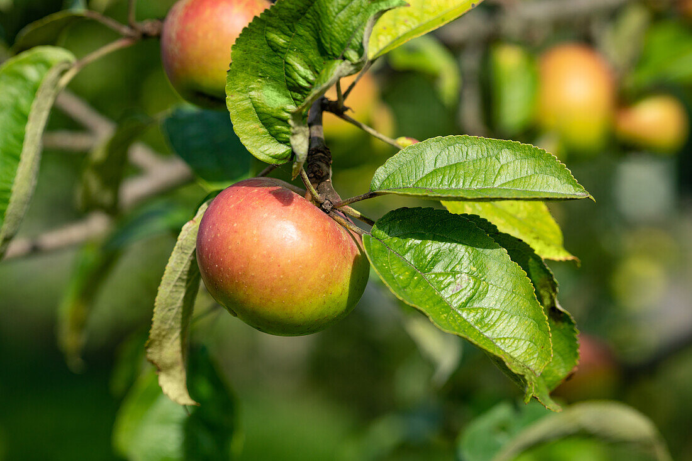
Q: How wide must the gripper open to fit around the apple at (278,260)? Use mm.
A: ~70 millimetres
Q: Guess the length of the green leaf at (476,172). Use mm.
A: ~84 millimetres
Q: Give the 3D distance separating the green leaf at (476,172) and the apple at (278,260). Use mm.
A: ~86 millimetres
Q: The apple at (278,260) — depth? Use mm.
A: ~337 millimetres
